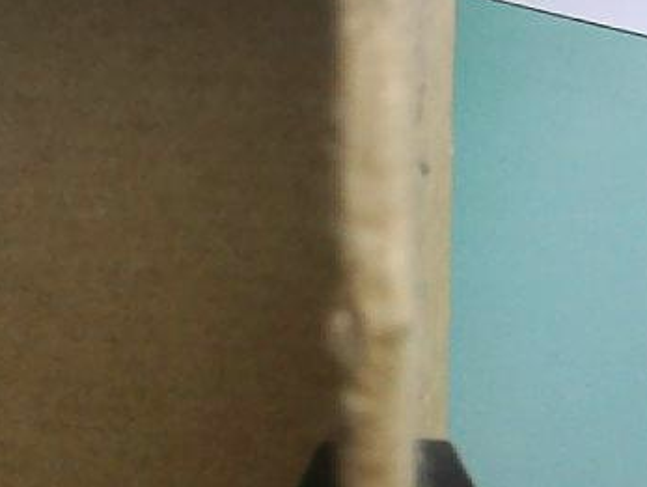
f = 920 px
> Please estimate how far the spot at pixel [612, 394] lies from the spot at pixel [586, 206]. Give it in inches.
Straight line: 4.3 inches.
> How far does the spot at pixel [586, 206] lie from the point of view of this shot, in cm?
48.5 centimeters.
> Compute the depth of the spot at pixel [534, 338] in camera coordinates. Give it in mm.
Looks like 443 millimeters.
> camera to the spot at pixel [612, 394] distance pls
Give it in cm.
It's roughly 42.4 centimeters from the lens.
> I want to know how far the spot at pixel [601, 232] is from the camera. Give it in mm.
Roughly 476 millimeters from the viewpoint.
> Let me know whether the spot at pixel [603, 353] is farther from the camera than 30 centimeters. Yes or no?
yes
